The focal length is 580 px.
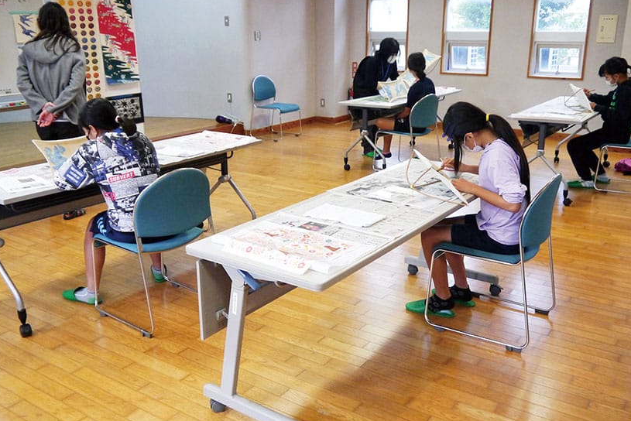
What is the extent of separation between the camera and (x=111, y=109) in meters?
2.79

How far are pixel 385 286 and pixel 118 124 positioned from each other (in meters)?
1.72

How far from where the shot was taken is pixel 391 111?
611 cm

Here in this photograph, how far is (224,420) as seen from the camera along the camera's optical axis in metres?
2.24

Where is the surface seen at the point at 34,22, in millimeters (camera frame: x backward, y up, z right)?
(-5472, 1777, -2649)

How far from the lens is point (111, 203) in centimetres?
280

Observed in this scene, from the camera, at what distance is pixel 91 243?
9.98 feet

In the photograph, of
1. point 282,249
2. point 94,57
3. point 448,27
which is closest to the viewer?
point 282,249

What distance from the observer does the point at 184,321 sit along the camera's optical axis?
119 inches

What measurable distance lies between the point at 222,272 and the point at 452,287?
4.82ft

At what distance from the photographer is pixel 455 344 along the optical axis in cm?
277

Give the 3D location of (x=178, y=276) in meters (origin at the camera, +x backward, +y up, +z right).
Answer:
(-3.54, -0.40, -0.83)

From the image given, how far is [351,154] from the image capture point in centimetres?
680

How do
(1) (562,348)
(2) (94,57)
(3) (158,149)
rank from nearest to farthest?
1. (1) (562,348)
2. (3) (158,149)
3. (2) (94,57)

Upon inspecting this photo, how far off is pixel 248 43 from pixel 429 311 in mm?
5326

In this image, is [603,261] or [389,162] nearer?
[603,261]

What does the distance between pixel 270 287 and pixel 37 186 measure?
136 cm

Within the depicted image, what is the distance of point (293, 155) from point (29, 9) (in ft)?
9.93

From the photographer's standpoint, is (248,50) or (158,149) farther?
(248,50)

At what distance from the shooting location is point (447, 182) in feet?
8.18

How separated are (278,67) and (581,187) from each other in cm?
435

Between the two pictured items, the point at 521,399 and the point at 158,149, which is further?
the point at 158,149

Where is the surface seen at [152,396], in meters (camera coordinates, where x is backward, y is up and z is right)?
(-2.38, -0.76, -0.67)
